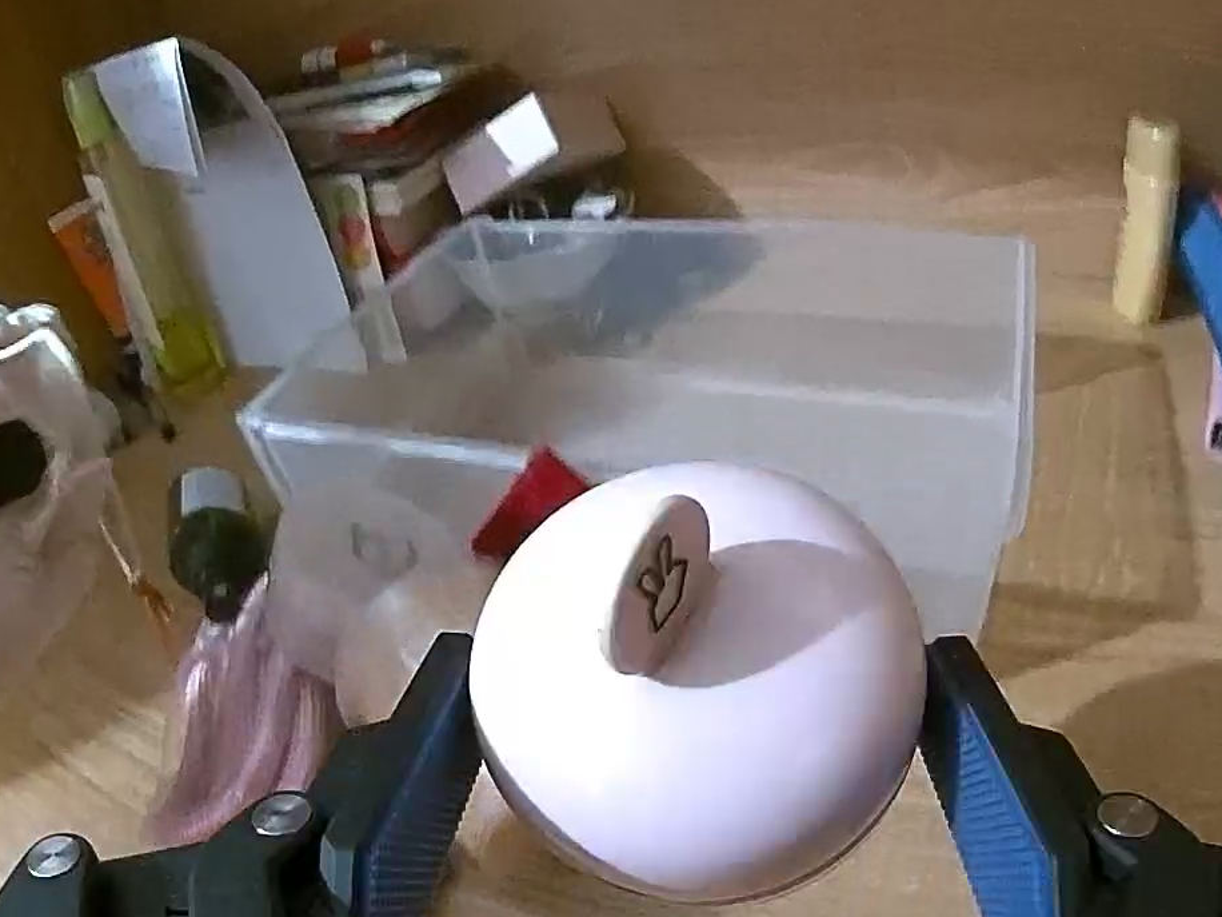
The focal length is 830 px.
Which way the round pink case seen at column 699, row 684 moves to reach the cream tube, left or right in the image: right.
The vertical direction in the picture that takes the cream tube to the round pink case seen at column 699, row 684 is down.
Distance to the camera of the round pink case seen at column 699, row 684, compared with the cream tube: closer.
